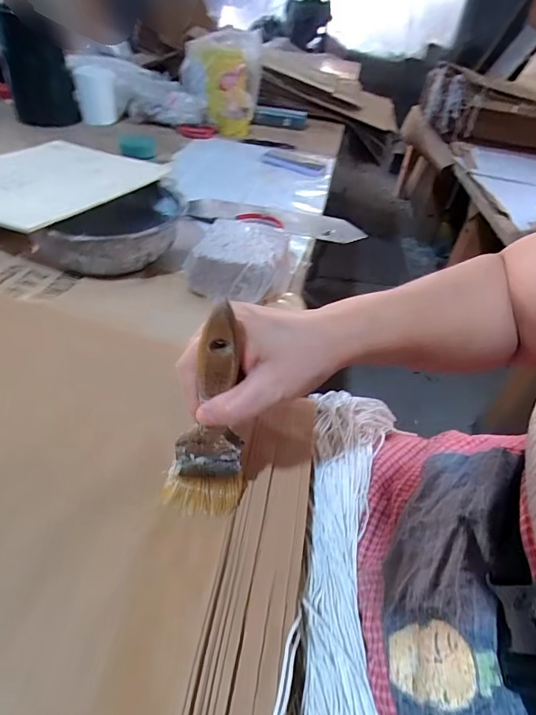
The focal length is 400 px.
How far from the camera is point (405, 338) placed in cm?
27.6

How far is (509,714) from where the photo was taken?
0.209 metres

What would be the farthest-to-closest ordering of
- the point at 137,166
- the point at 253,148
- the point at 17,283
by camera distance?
the point at 253,148 → the point at 137,166 → the point at 17,283

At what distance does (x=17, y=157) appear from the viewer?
63.5 cm

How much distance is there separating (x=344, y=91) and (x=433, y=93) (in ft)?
2.893

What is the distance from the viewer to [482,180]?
5.124ft

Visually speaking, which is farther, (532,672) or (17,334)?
(17,334)

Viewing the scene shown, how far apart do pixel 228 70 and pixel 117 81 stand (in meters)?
0.320

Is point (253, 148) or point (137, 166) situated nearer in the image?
point (137, 166)

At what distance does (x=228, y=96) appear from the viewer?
1.211 m

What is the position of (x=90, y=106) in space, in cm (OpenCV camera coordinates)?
(-50.3, -71.1, 113.8)

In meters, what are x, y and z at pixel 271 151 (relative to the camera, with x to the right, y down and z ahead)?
(0.009, -0.551, 1.074)

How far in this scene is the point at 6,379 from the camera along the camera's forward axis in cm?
41.2

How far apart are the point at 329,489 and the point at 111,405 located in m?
0.246

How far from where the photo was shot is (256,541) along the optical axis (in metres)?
0.303

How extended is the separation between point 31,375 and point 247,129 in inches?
41.96

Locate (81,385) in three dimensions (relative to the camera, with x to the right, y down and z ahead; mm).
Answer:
(-198, 29, 428)

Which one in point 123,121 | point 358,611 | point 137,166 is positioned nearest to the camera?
point 358,611

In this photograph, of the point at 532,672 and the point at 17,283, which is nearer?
the point at 532,672

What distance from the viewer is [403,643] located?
0.257 m

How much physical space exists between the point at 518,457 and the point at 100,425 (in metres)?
0.395

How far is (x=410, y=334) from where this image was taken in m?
0.279

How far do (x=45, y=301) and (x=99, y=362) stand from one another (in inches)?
4.98
